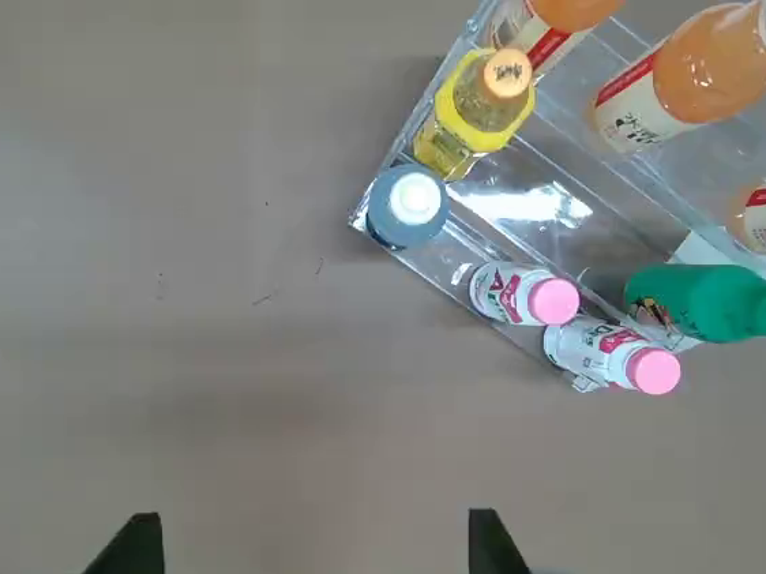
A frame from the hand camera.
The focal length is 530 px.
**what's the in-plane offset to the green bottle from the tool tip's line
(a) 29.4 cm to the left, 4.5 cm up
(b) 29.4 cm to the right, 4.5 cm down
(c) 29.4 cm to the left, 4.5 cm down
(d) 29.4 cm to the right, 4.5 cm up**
d

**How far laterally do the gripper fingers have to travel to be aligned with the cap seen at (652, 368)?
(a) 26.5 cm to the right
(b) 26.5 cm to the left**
a

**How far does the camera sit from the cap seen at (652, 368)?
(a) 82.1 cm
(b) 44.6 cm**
b

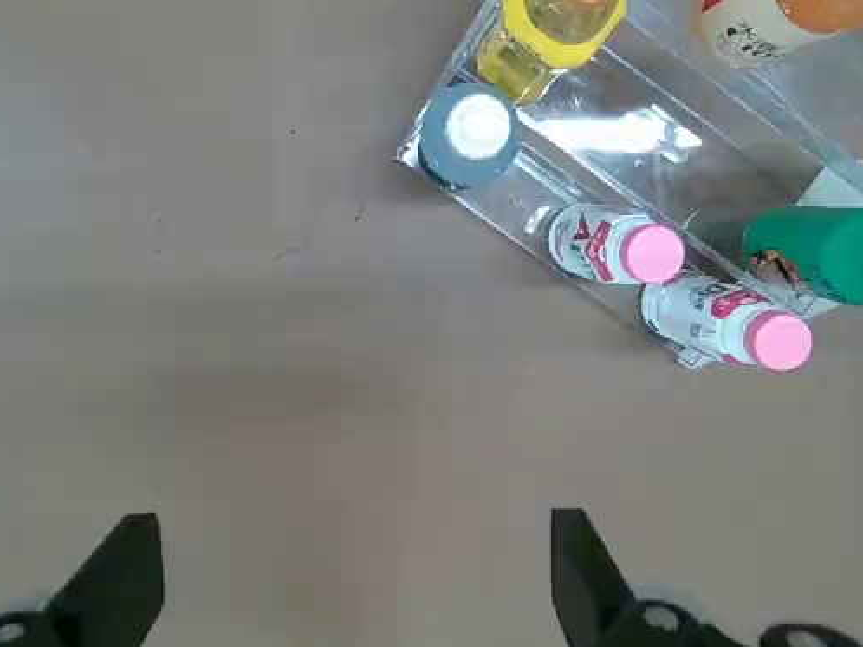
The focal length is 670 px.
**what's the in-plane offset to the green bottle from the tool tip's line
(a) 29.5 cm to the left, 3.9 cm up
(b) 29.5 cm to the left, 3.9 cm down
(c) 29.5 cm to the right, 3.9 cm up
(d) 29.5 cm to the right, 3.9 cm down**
c

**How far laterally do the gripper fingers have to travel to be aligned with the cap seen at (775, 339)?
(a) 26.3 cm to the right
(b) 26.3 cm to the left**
a

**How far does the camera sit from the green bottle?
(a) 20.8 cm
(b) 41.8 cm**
b

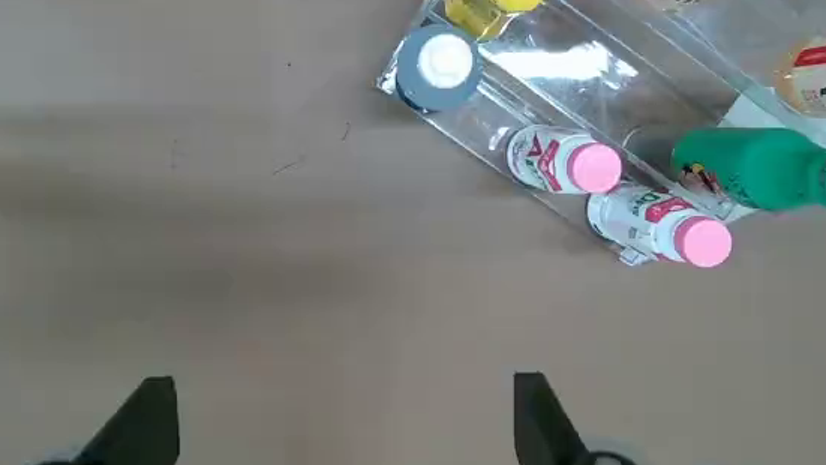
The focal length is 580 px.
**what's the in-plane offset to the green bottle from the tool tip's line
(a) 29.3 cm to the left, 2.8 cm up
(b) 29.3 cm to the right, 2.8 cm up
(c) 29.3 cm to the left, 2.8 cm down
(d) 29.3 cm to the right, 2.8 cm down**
b

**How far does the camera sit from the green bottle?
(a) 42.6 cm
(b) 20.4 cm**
a

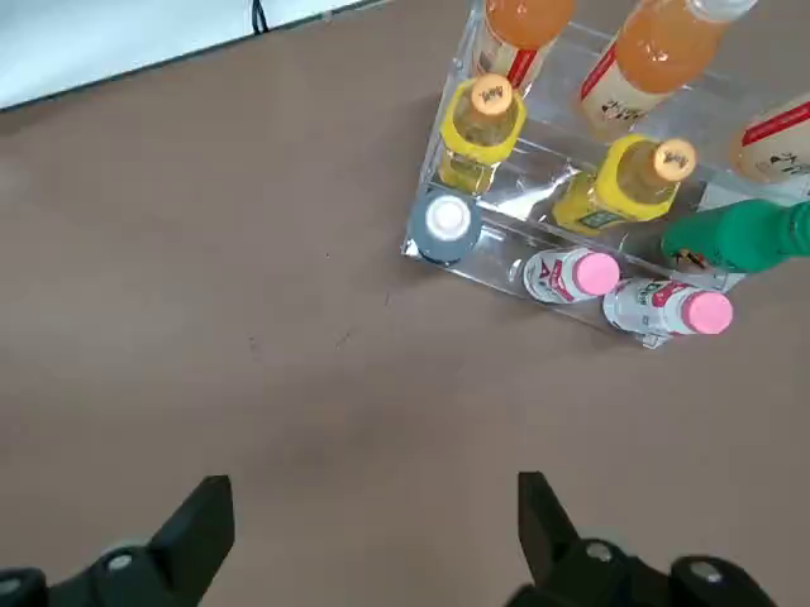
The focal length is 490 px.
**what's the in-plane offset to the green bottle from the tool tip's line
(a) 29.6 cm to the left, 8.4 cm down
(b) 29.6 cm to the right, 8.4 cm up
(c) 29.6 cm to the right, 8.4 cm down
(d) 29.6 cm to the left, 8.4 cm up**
b

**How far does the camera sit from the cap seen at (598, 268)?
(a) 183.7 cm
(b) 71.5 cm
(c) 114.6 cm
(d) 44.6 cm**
d

